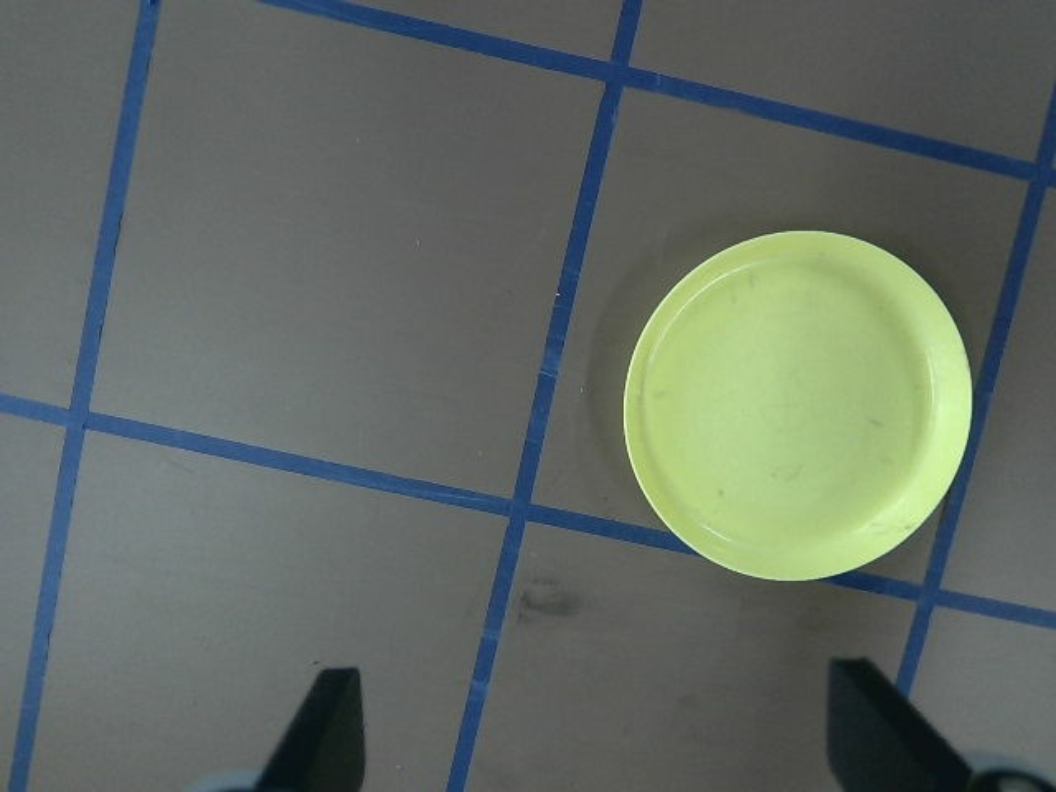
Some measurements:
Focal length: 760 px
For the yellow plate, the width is 0.184 meters.
